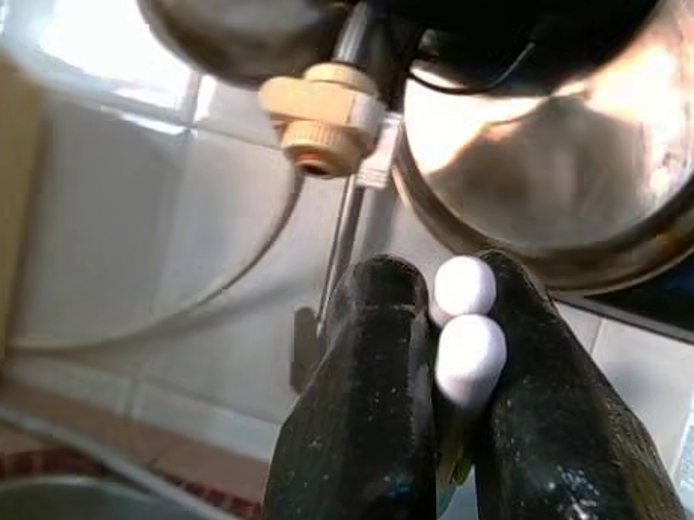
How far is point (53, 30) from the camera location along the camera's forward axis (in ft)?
1.808

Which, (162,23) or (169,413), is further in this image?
(169,413)

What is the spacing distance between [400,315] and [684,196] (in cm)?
37.3

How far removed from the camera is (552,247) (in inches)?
16.42

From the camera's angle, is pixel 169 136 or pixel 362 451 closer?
pixel 362 451

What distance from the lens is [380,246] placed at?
51.5 cm

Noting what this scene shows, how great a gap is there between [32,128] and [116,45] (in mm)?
101

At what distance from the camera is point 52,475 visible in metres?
0.487

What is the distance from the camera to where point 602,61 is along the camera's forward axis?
381 millimetres

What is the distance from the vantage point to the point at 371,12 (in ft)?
1.149

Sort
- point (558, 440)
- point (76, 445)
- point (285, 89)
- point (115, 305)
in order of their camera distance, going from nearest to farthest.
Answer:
point (558, 440)
point (285, 89)
point (76, 445)
point (115, 305)

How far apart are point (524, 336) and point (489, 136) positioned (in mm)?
369

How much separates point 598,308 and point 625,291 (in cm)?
3.5

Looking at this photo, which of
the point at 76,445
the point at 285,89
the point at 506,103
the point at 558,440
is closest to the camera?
the point at 558,440

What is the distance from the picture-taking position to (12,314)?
586 mm

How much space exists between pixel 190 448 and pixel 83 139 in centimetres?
29.1

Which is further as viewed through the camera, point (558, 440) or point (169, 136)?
point (169, 136)

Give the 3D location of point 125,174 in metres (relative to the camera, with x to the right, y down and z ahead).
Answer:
(-0.196, -0.077, 0.553)

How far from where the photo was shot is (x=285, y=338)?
21.29 inches

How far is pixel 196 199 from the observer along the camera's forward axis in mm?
544

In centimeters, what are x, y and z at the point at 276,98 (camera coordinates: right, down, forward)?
(-3.6, -8.4, 31.6)

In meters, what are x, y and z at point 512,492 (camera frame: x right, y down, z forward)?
(0.016, 0.023, 0.059)

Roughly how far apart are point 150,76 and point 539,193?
1.152 feet
